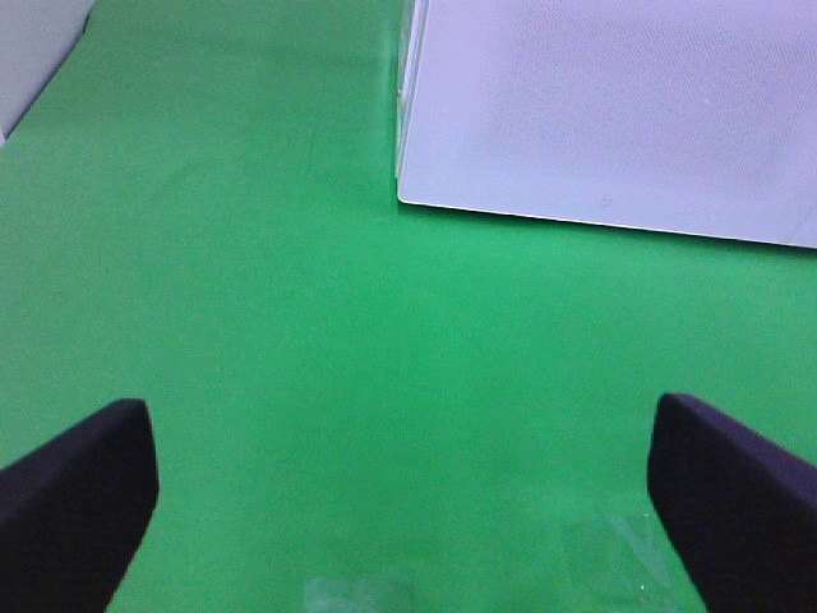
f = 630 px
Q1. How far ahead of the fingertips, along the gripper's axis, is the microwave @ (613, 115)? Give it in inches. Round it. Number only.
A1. 9

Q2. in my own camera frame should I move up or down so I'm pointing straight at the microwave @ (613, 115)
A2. up

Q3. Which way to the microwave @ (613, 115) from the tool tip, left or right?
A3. right

